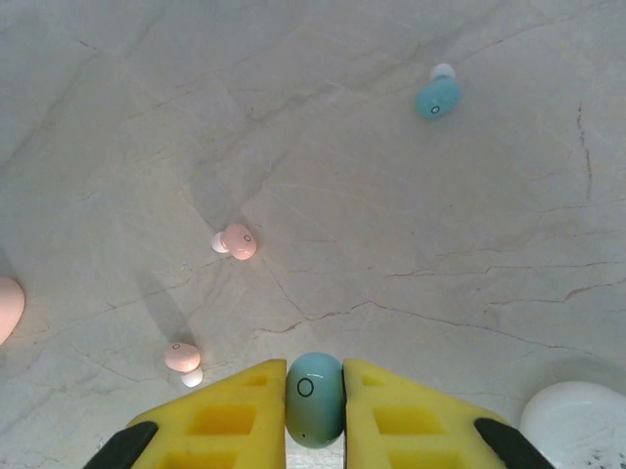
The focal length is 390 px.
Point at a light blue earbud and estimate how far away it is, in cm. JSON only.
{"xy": [313, 405], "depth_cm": 8.3}
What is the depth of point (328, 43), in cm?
21.9
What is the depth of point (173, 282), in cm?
24.1
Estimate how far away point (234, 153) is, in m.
0.233
